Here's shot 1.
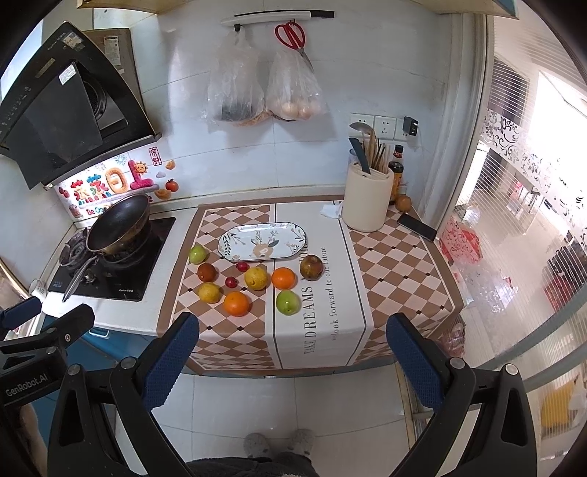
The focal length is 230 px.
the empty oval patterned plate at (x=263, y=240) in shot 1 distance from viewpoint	73 cm
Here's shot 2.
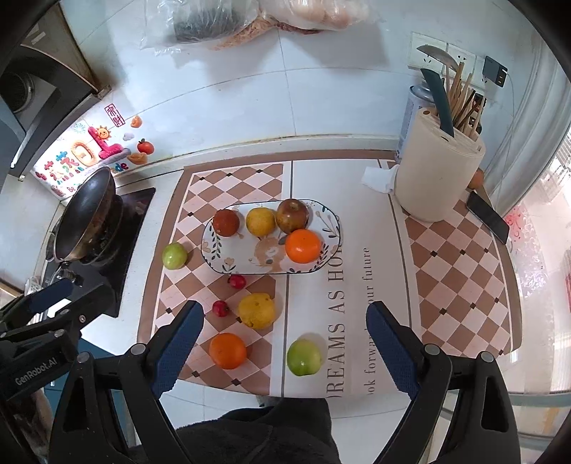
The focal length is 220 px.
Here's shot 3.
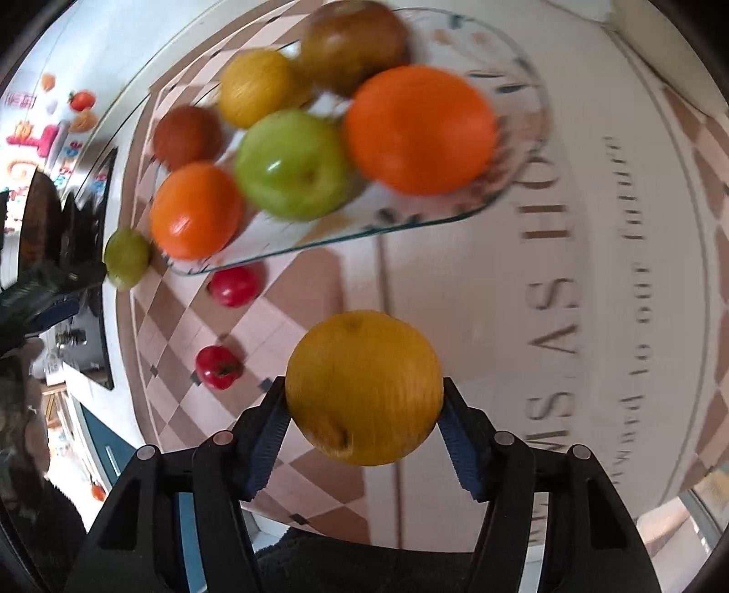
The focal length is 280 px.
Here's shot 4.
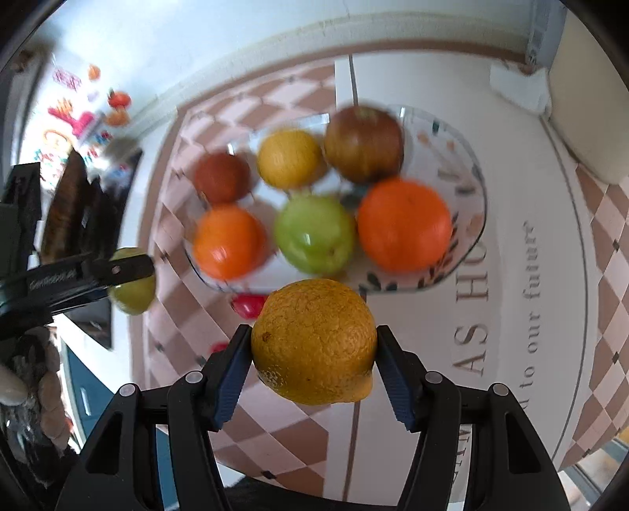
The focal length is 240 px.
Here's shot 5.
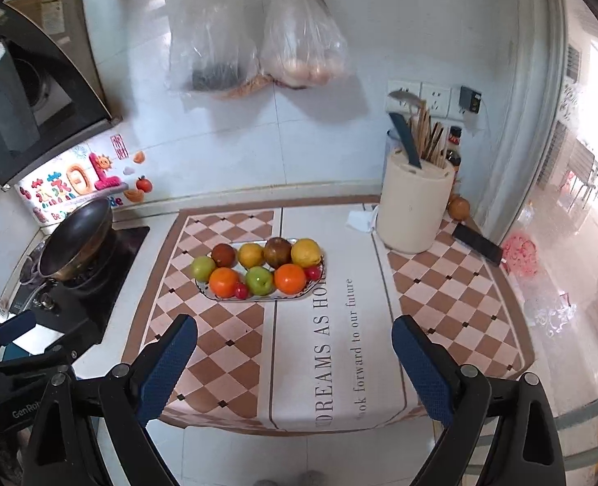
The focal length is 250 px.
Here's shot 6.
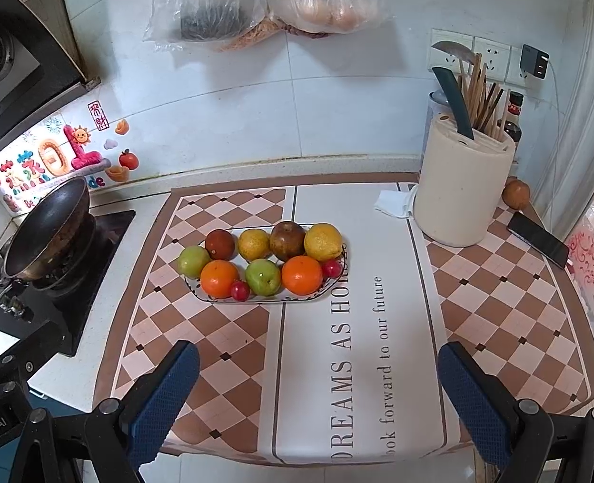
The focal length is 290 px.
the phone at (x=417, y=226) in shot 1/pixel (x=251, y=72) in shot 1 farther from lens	the phone at (x=417, y=226) in shot 1
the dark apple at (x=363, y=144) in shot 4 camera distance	14 cm
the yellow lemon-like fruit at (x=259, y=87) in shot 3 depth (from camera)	11 cm
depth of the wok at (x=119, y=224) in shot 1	73 cm
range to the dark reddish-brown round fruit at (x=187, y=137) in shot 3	13 cm
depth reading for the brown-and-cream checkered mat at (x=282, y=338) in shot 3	17 cm
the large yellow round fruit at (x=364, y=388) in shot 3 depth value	8 cm
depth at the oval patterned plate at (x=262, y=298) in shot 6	46 cm
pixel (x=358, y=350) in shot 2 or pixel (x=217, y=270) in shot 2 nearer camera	pixel (x=358, y=350) in shot 2
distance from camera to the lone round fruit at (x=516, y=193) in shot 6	50 cm
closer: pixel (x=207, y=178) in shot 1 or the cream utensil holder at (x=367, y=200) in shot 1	the cream utensil holder at (x=367, y=200) in shot 1
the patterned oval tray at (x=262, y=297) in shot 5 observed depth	50 cm
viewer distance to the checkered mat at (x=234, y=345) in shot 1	55 cm
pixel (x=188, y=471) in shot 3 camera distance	6 cm
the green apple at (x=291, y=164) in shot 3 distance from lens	10 cm
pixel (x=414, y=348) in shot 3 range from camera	9 cm
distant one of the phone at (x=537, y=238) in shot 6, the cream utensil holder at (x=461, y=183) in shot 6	the phone
